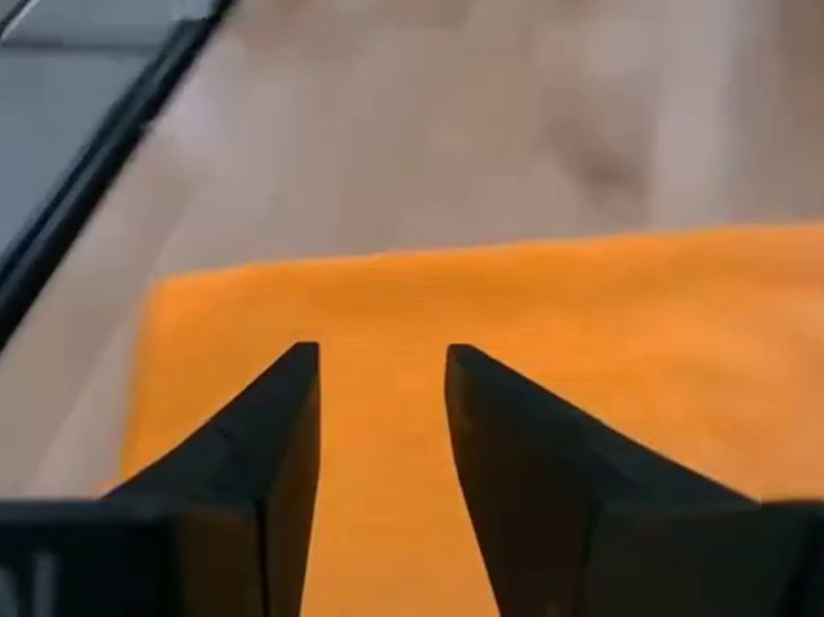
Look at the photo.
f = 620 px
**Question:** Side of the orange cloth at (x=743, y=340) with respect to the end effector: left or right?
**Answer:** right

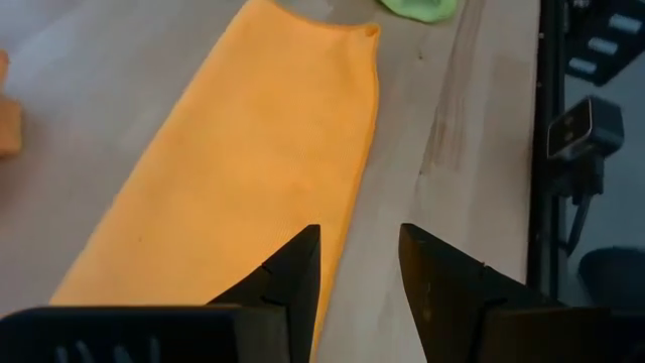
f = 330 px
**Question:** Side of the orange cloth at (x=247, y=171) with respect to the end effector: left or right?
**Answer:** left

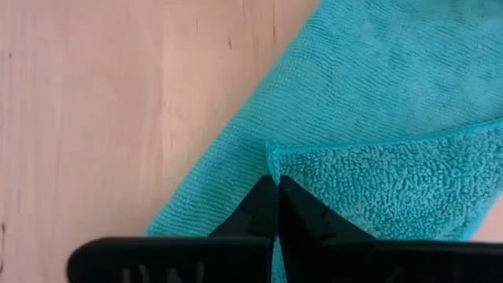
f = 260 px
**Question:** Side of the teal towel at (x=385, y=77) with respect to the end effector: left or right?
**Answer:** right

